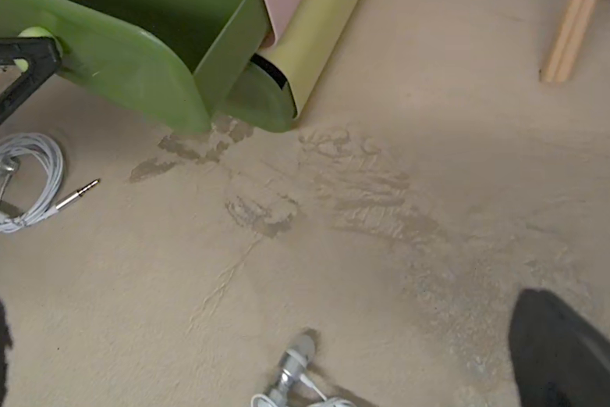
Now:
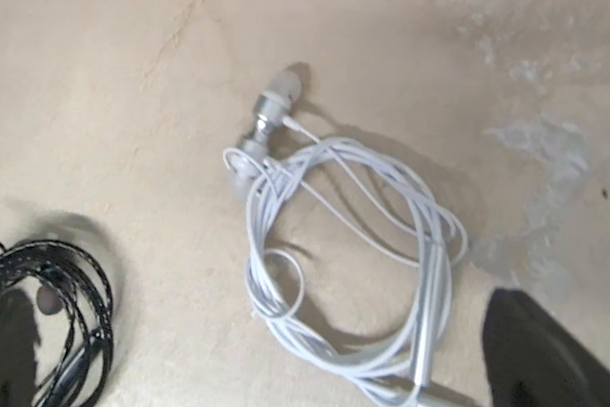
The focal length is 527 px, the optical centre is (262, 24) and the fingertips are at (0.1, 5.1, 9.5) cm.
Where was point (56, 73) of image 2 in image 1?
[119, 305]
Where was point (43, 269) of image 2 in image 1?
out of view
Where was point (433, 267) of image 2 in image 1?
out of view
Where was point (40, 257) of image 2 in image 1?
out of view
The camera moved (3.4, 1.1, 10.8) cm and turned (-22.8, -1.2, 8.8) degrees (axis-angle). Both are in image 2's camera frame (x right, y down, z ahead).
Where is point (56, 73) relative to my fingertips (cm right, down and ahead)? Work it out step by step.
Same point in image 1: (119, 305)
Lens distortion: small
Corrected for the turn = (119, 305) rotated by (22.8, 1.2, -8.8) degrees = (171, 87)
Parallax in x = 171 - 56 = 115 px
Pixels from centre = 171 - 262 = -91 px
Depth = (focal length × move right - pixels from centre × move ahead) / parallax = (527 × 3.4 - (-91) × 10.8) / 115 = (1791.8 - (-982.8)) / 115 = 2774.6 / 115 = 24.1 cm
Right of the camera = (x - centre x) × depth / focal length = (56 - 262) × 24.1 / 527 = -9.4 cm
Down from the camera = (y - centre y) × depth / focal length = (73 - 24) × 24.1 / 527 = 2.2 cm
Offset = (right, down, depth) - fingertips = (-9.4, 2.2, 24.1) - (0.1, 5.1, 9.5) = (-9.5, -2.9, 14.6) cm
Would the fingertips close on that exact spot? no
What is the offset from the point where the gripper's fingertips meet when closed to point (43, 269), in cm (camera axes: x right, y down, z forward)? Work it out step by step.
Same point in image 1: out of view, so can't triangulate
Estimated depth ≈ 21.0 cm
Right of the camera ≈ -8.8 cm
Down from the camera ≈ 9.1 cm
Offset = (right, down, depth) - fingertips = (-8.8, 9.1, 21.0) - (0.1, 5.1, 9.5) = (-8.9, 4.0, 11.5) cm
Would the fingertips close on that exact spot? no
